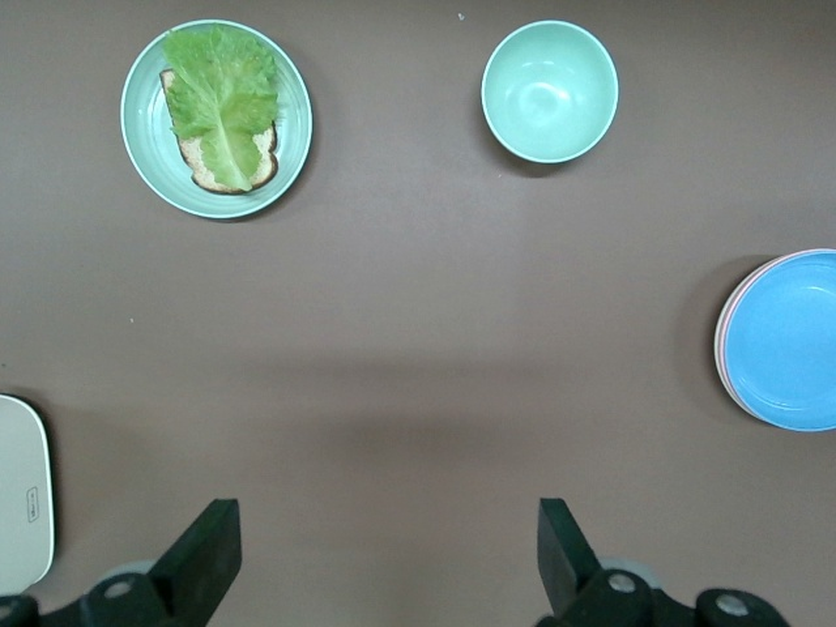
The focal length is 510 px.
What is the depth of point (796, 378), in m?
0.57
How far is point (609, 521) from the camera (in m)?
0.60
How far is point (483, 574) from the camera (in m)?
0.61
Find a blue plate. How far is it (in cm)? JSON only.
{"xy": [779, 352], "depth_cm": 56.3}
